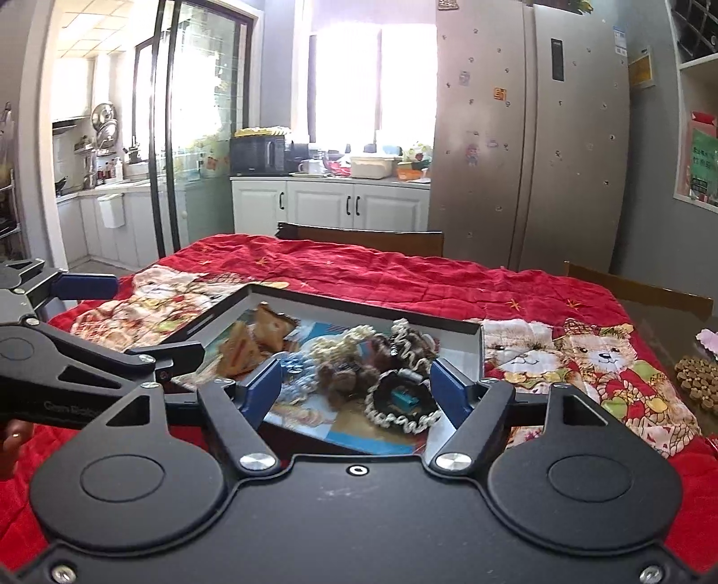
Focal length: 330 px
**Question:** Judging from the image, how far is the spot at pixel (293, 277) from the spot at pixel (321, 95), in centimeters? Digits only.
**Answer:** 212.8

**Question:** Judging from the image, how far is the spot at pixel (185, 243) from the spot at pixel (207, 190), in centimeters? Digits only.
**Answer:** 41.3

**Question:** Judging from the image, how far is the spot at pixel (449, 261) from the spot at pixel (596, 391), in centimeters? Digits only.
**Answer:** 40.9

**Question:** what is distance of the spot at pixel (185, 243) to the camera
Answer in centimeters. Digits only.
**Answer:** 202.1

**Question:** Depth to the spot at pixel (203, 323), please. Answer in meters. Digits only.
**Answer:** 0.376

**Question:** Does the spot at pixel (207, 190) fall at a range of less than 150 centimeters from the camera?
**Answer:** Nope

